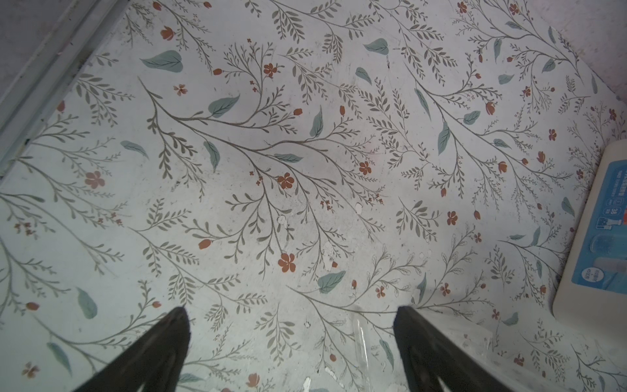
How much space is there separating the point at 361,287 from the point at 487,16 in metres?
0.37

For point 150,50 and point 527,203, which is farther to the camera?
point 527,203

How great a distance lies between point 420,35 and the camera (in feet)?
0.88

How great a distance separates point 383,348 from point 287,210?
0.575 ft

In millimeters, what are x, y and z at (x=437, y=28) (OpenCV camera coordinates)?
(179, -195, 275)

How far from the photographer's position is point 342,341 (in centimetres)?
22.7

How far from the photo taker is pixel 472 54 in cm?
28.6

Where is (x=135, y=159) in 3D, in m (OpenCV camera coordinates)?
(-0.139, -0.028, 0.192)

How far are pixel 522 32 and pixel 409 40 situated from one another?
0.19 meters

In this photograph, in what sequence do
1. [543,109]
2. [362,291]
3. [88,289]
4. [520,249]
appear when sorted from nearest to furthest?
1. [88,289]
2. [362,291]
3. [520,249]
4. [543,109]

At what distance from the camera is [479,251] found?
0.898 ft

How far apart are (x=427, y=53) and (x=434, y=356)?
31.5 centimetres

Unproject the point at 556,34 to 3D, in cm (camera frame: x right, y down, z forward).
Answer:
(38.6, -21.9, 32.4)

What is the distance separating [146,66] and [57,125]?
0.09 meters

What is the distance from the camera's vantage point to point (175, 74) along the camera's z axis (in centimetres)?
20.3

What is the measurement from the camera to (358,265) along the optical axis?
0.771ft

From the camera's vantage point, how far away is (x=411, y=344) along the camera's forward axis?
0.08 meters

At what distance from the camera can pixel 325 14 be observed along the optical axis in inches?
9.46

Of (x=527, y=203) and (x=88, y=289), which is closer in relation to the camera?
(x=88, y=289)

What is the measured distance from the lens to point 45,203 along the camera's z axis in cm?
17.6

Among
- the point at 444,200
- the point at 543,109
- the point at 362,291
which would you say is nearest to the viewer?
the point at 362,291

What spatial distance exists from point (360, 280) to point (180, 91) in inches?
9.85
